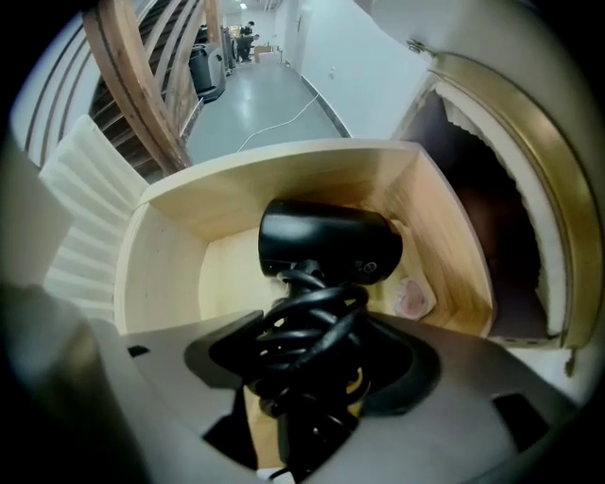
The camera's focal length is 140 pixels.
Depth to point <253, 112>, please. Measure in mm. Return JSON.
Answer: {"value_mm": 1022}
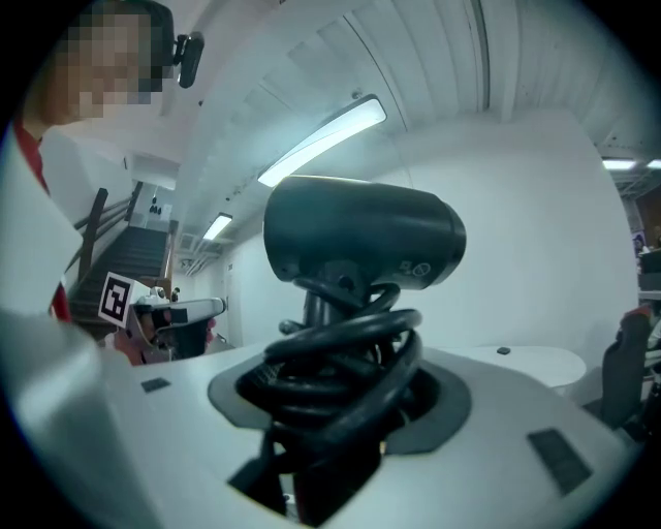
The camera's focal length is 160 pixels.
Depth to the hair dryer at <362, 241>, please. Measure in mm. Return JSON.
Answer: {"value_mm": 95}
